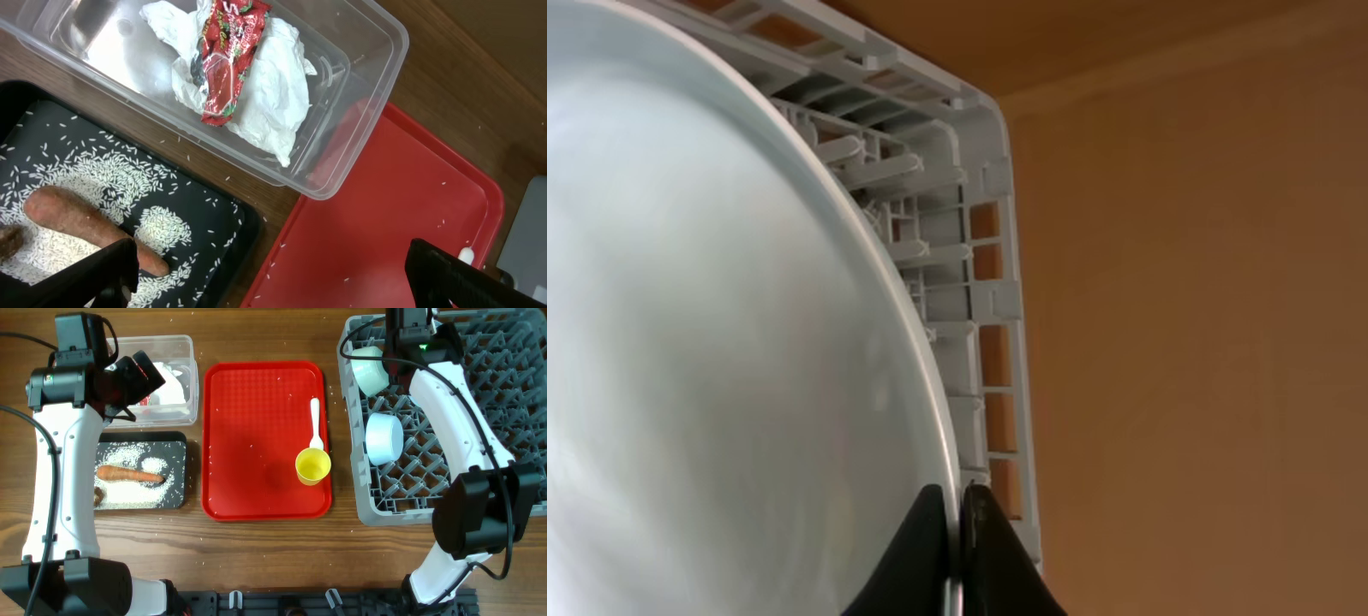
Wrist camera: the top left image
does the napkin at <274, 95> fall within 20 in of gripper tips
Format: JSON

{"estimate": true}

